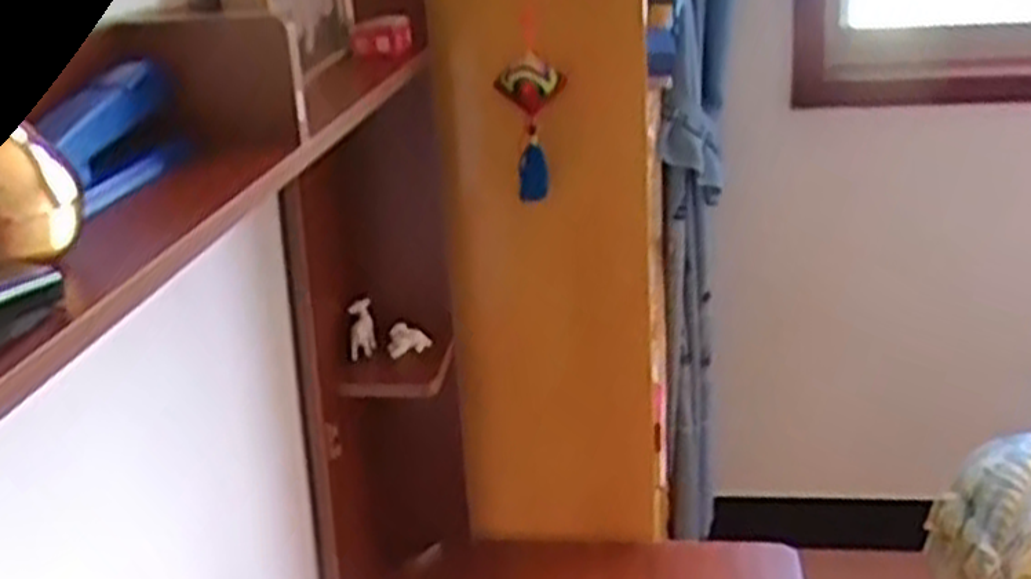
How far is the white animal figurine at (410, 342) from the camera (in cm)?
102.3
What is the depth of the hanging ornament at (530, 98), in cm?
95.7
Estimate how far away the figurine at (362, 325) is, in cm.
101.3
